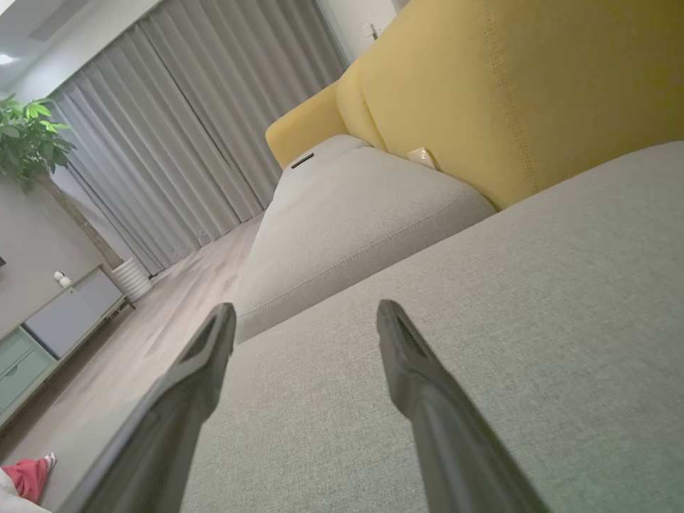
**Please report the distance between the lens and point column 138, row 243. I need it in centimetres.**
390.5 cm

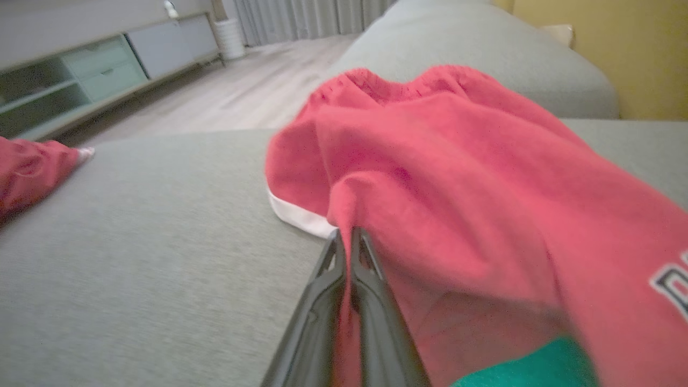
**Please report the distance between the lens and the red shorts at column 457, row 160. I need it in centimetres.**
10.6 cm

